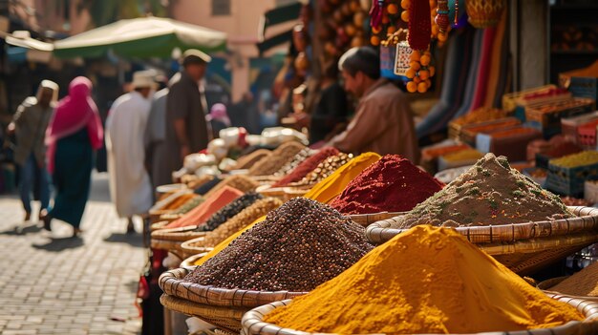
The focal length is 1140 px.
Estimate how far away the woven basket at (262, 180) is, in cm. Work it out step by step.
Endpoints: (251, 180), (280, 178)
Actual size ~ 15.9 cm
Apparent size = sqrt((280 - 251)**2 + (180 - 178)**2) = 29 px
Depth = focal length * actual size / apparent size = 1140 * 15.9 / 29 = 625.0 cm
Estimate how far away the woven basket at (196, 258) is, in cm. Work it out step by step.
Endpoints: (179, 267), (216, 250)
Actual size ~ 13.2 cm
Apparent size = sqrt((216 - 179)**2 + (267 - 250)**2) = 41 px
Depth = focal length * actual size / apparent size = 1140 * 13.2 / 41 = 367.0 cm
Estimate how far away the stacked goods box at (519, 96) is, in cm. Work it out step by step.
Endpoints: (504, 110), (553, 84)
Actual size ~ 37.2 cm
Apparent size = sqrt((553 - 504)**2 + (110 - 84)**2) = 55 px
Depth = focal length * actual size / apparent size = 1140 * 37.2 / 55 = 771.1 cm
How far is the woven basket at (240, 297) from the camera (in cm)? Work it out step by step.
Endpoints: (162, 273), (287, 299)
Actual size ~ 32.7 cm
Apparent size = sqrt((287 - 162)**2 + (299 - 273)**2) = 128 px
Depth = focal length * actual size / apparent size = 1140 * 32.7 / 128 = 291.2 cm
